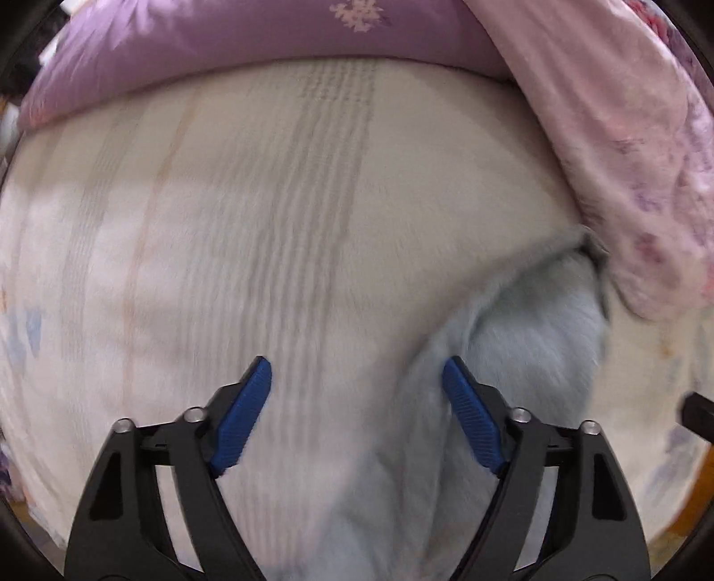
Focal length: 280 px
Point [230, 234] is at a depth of one hundred fifty-seven millimetres.
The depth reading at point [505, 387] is one hundred thirty-seven millimetres.
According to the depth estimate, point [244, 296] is one hundred fifty-five millimetres from the camera.
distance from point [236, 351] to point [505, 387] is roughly one hundred sixty millimetres
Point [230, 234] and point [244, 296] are forty millimetres apart.
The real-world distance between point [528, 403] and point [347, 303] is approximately one hundred twenty-five millimetres.
